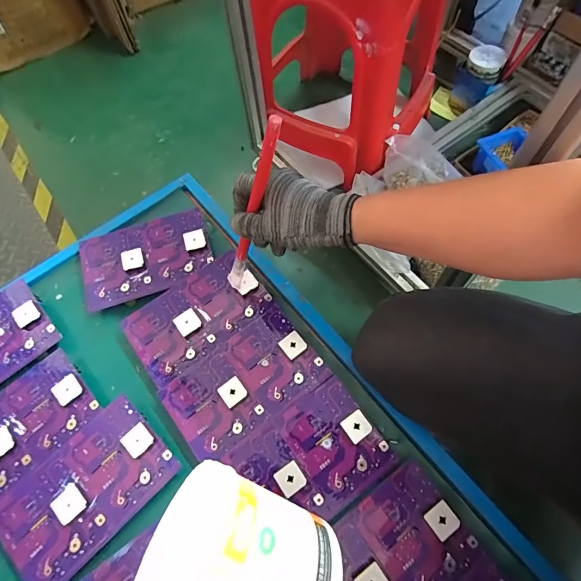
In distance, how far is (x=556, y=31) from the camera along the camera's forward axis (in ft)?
3.11

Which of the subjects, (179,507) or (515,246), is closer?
(179,507)

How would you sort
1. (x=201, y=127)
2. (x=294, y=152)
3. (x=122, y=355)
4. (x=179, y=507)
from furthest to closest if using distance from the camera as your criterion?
(x=201, y=127) → (x=294, y=152) → (x=122, y=355) → (x=179, y=507)

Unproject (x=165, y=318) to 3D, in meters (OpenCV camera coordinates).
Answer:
(-0.182, 0.041, 0.555)

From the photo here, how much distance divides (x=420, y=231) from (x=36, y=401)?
20.96 inches

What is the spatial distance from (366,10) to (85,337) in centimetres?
67.9

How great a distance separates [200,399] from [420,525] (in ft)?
0.98

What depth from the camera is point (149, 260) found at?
59.9 cm

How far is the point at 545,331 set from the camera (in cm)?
38.8

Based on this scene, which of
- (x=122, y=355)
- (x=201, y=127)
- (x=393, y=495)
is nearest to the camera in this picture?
(x=393, y=495)

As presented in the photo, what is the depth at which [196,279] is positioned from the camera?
0.58 meters

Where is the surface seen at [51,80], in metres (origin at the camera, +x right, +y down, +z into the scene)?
(-0.772, -0.678, 1.238)

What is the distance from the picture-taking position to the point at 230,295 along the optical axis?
0.57 meters

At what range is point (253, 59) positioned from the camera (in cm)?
74.3

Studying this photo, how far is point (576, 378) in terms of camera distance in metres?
0.36

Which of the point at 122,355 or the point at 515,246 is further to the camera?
the point at 122,355

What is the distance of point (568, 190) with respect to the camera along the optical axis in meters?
0.30

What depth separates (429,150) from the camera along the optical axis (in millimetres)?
681

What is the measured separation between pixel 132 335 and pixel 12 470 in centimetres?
21.6

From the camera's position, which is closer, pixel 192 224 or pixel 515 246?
pixel 515 246

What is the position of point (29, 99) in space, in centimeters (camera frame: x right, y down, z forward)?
(-82.0, -59.9, 120.3)

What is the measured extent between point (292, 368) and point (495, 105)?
85.2 cm

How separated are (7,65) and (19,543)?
1.42 metres
